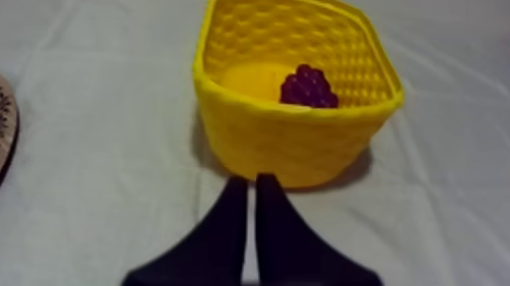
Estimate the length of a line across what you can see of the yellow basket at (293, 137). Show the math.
True span ≈ 16.3 cm
Opposite edges: (192, 65), (393, 111)
Span in the image = √((393 − 192)² + (111 − 65)²) = 206 px
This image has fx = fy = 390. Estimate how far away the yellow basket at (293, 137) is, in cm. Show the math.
Distance from the camera = focal length × true span / span in the image = 390 × 16.3 / 206 = 30.9 cm
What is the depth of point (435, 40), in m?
0.644
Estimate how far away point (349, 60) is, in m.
0.443
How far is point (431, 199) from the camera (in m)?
0.368
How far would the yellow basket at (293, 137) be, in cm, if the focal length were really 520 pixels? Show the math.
Distance from the camera = focal length × true span / span in the image = 520 × 16.3 / 206 = 41.1 cm
